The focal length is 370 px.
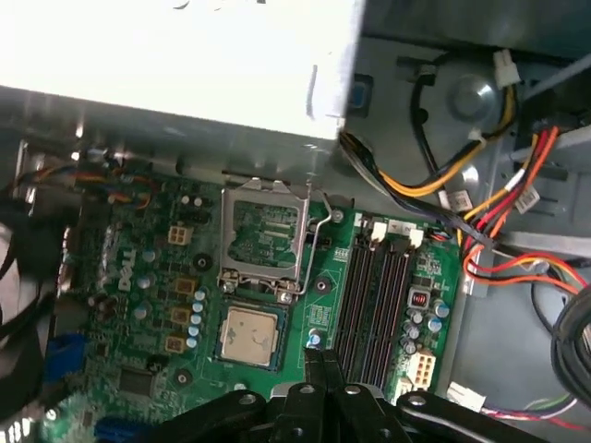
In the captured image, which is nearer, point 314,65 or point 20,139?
point 314,65

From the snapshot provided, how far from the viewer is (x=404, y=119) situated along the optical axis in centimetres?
22.8

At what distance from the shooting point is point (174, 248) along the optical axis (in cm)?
22.5

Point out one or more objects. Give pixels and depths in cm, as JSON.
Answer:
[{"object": "green motherboard", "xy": [147, 305], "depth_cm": 22.7}, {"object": "cpu", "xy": [250, 335], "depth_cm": 21.8}]

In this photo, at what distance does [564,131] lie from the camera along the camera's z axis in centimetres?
17.0

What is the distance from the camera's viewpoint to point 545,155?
171mm

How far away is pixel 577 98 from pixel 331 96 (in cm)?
15.6

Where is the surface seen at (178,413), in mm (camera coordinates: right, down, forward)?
(-74, 118, 229)

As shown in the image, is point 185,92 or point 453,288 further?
point 453,288

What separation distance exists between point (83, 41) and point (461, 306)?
0.231 meters

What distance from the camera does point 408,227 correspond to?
8.58 inches

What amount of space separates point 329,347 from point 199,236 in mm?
105

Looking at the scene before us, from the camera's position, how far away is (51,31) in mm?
82

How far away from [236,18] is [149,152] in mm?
130

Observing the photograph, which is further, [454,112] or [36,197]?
[454,112]

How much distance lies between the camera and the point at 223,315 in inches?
8.70

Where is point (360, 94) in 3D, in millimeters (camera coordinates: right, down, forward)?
(40, -82, 226)

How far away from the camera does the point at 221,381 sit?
0.227 m
